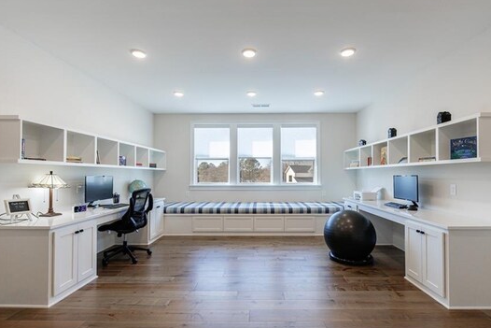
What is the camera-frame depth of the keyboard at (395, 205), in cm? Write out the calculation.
Edges: (385, 203), (407, 207)
Physical size across the view: about 33.6 cm
Size in the image = sqrt((407 - 385)^2 + (207 - 203)^2) = 22 px
Focal length: about 250 px
Distance from the camera = focal length * physical size / size in the image = 250 * 33.6 / 22 = 381.8 cm
